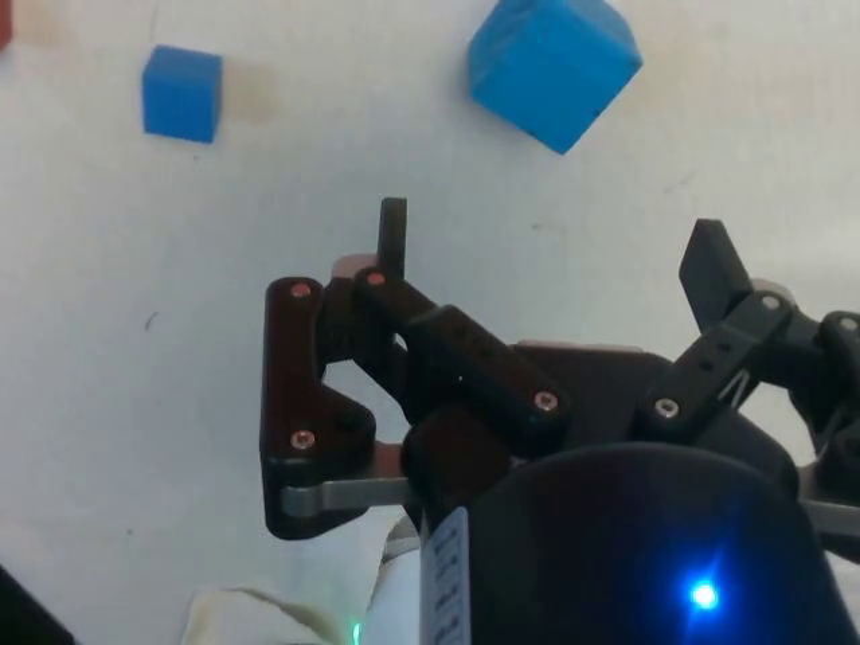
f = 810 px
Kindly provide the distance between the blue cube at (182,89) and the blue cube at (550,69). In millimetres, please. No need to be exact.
Straight-line distance, the blue cube at (182,89) to the blue cube at (550,69): 155 mm.
